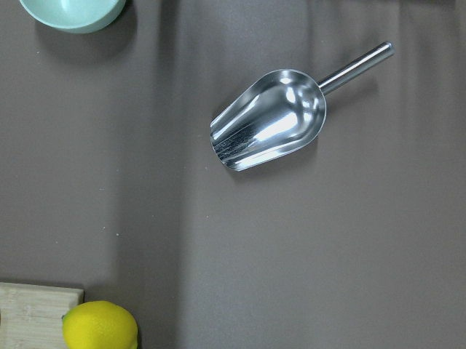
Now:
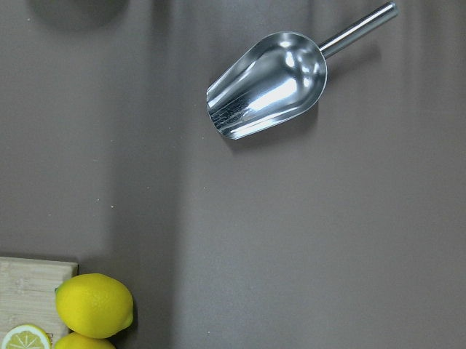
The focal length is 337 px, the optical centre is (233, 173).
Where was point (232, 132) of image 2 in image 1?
[236, 164]
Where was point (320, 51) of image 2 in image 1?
[319, 88]
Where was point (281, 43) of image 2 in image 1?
[282, 79]
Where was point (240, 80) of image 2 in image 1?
[244, 113]
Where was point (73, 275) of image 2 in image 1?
[79, 302]
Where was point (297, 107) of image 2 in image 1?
[298, 141]
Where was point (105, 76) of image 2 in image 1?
[112, 108]
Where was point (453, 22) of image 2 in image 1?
[448, 57]
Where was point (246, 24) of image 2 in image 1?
[249, 58]
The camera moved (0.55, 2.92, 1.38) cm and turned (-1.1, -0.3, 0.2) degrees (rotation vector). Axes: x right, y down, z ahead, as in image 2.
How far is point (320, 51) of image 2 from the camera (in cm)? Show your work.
Match in image 1: (319, 88)
Lens distortion: small
With the camera's turn undone = (319, 88) rotated by (1.1, 0.3, -0.2) degrees = (321, 81)
Parallax in y = 81 - 51 = 30 px
Pixels from centre = 81 - 173 = -92 px
Depth = (focal length * move down - pixels from centre * move ahead) / parallax = (337 * 2.92 - (-92) * 1.38) / 30 = (984.04 - (-126.96)) / 30 = 1111 / 30 = 37.0 cm
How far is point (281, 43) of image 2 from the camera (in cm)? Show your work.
Match in image 1: (282, 79)
Lens distortion: small
With the camera's turn undone = (282, 79) rotated by (1.1, 0.3, -0.2) degrees = (284, 72)
Parallax in y = 72 - 43 = 29 px
Pixels from centre = 72 - 173 = -101 px
Depth = (focal length * move down - pixels from centre * move ahead) / parallax = (337 * 2.92 - (-101) * 1.38) / 29 = (984.04 - (-139.38)) / 29 = 1123.42 / 29 = 38.7 cm
